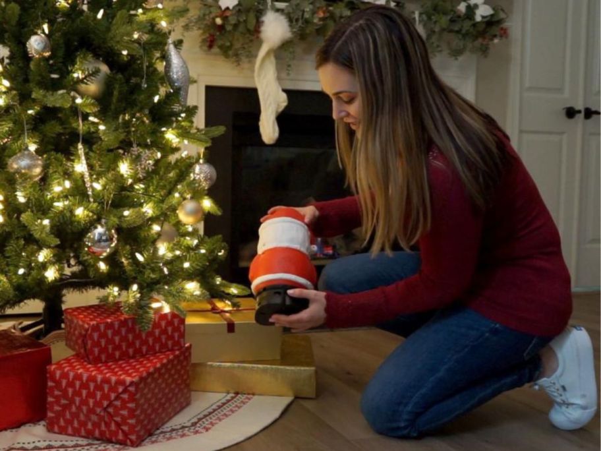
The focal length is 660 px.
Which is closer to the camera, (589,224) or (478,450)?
(478,450)

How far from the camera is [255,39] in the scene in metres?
2.62

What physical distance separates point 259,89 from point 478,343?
1.61 m

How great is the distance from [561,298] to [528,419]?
31 cm

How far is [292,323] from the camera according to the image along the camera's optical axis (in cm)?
120

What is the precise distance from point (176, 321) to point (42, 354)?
0.27 meters

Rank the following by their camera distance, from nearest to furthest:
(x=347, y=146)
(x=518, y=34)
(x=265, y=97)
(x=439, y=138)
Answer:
(x=439, y=138) < (x=347, y=146) < (x=265, y=97) < (x=518, y=34)

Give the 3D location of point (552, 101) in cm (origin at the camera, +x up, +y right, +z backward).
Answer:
(60, 121, -319)

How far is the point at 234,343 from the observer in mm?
1549

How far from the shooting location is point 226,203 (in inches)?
105

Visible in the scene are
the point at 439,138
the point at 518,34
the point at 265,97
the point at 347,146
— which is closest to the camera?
the point at 439,138

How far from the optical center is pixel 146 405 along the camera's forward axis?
1.27 m

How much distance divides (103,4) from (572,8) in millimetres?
2447

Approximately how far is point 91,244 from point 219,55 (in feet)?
4.54

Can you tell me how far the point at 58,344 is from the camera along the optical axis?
159cm

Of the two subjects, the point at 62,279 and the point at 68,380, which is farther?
the point at 62,279

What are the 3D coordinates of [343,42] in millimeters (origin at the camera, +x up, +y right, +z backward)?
(326, 77, -1187)

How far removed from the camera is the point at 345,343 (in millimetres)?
2053

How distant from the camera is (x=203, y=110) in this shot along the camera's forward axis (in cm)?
262

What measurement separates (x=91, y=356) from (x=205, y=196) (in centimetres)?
54

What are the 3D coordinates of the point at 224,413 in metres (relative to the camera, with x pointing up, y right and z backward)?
(-0.40, -0.16, -1.42)

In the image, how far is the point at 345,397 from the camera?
1.54 metres
